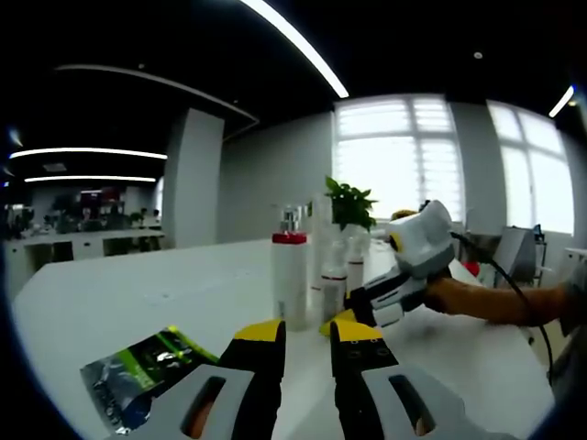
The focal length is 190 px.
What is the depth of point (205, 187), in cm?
249.6
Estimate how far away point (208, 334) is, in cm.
20.6
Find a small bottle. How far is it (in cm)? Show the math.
Location: (288, 247)
Edge pixels: (271, 269), (305, 269)
Size in the image = 305 - 271 = 34 px
Physical size: about 4.3 cm
Depth = focal length * physical size / size in the image = 190 * 4.3 / 34 = 24.0 cm
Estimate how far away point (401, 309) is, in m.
0.171
